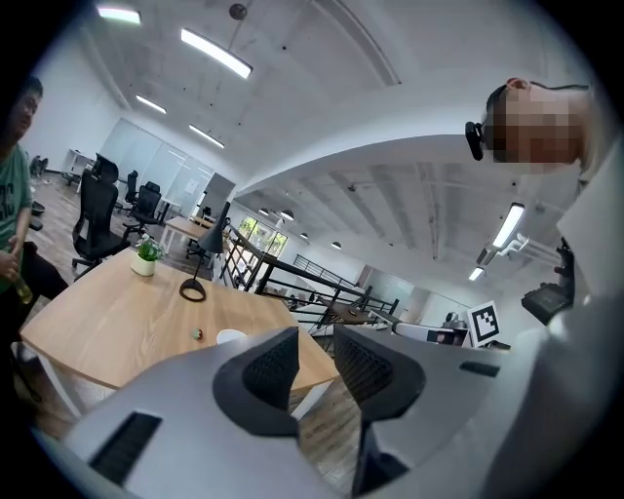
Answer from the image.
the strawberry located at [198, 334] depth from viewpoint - 425 millimeters
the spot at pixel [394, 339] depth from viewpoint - 76 millimeters
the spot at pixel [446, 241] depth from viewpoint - 3459 millimeters
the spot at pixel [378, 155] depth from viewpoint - 957 millimeters
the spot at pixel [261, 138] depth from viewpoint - 3502 millimeters
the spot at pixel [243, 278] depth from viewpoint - 1681 millimeters
